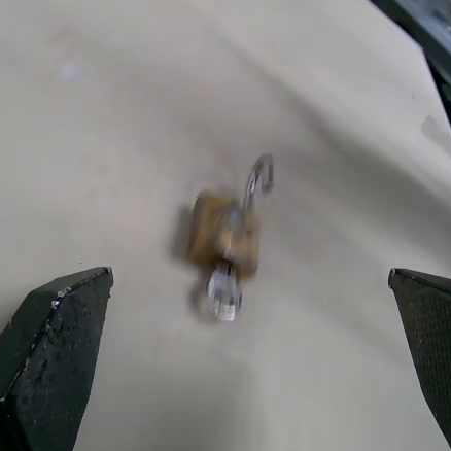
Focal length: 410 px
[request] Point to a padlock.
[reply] 223,232
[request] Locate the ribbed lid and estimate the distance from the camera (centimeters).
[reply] I don't see any ribbed lid in this image.
